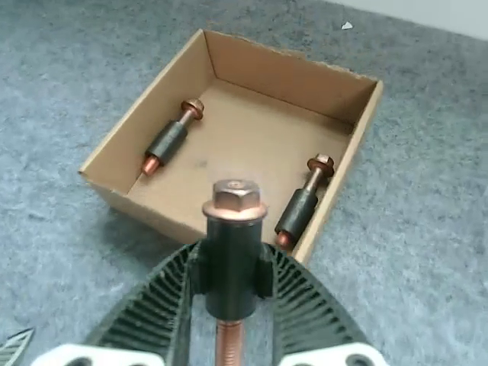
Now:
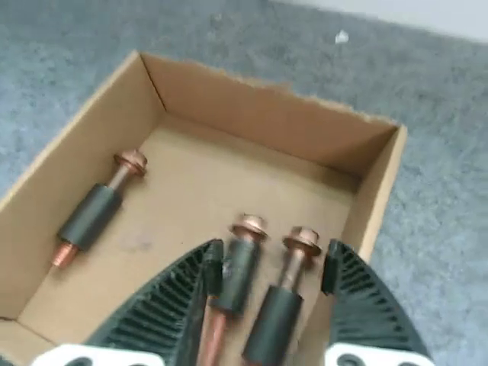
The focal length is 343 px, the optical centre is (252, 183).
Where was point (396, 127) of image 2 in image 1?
[376, 82]
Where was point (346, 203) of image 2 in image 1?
[342, 140]
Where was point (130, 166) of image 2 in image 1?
[193, 110]
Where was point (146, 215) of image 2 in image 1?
[202, 145]
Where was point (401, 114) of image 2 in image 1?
[388, 83]
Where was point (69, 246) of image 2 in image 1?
[154, 159]
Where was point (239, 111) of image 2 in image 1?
[270, 75]
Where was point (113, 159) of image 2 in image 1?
[180, 106]
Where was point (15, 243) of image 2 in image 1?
[124, 151]
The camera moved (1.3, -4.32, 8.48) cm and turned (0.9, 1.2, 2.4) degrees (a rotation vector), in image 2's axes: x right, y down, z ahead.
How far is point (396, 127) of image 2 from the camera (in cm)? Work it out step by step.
Match in image 1: (376, 82)
Lens distortion: small
Corrected for the turn = (376, 82) rotated by (-0.9, -1.2, -2.4) degrees = (363, 84)
Disparity in y = 84 − 127 = -43 px
Pixels from centre = 84 − 183 = -99 px
Depth = (focal length × move down − pixels from centre × move ahead) ÷ disparity = (343 × (-4.32) − (-99) × 8.48) ÷ (-43) = (-1481.76 − (-839.52)) ÷ (-43) = -642.24 ÷ (-43) = 14.9 cm
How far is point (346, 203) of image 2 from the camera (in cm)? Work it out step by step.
Match in image 1: (342, 140)
Lens distortion: small
Corrected for the turn = (342, 140) rotated by (-0.9, -1.2, -2.4) degrees = (332, 142)
Disparity in y = 142 − 203 = -61 px
Pixels from centre = 142 − 183 = -41 px
Depth = (focal length × move down − pixels from centre × move ahead) ÷ disparity = (343 × (-4.32) − (-41) × 8.48) ÷ (-61) = (-1481.76 − (-347.68)) ÷ (-61) = -1134.08 ÷ (-61) = 18.6 cm
